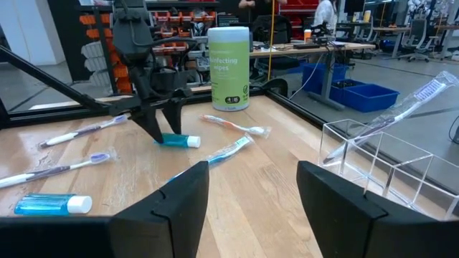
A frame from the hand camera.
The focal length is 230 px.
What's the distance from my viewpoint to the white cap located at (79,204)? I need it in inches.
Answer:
12.1 inches
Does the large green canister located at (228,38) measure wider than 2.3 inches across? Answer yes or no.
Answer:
Yes
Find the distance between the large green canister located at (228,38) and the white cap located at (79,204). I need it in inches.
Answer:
17.9 inches
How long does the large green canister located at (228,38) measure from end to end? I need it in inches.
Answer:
8.3 inches
